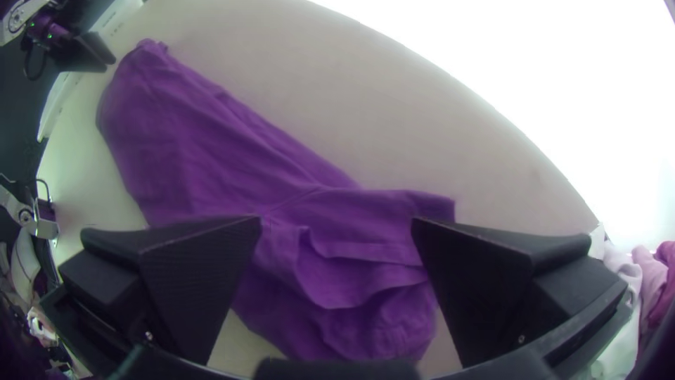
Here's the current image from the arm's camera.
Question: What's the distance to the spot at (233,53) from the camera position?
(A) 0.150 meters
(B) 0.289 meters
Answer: B

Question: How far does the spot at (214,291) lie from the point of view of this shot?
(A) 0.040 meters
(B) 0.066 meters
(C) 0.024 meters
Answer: B

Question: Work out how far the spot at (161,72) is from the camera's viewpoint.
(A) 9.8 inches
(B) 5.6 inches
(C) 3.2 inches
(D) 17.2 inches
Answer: A

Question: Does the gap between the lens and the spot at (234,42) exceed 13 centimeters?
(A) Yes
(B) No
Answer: A

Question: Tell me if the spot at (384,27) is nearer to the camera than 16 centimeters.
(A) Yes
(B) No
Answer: B

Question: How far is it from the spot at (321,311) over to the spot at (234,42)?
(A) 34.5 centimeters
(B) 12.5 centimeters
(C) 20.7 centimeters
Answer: A

